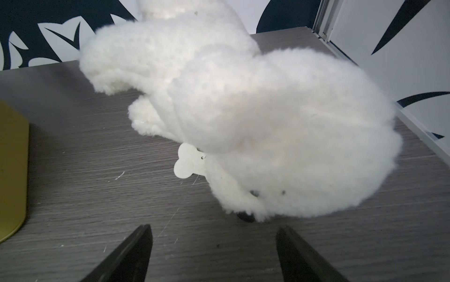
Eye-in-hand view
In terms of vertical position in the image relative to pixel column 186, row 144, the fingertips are further down.
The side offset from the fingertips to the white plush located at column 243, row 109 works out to 1.1 centimeters to the right.
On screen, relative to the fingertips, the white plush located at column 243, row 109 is higher.
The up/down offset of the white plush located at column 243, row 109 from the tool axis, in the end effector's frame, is 6.8 centimeters up.
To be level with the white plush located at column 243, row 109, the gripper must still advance 0.6 centimeters.
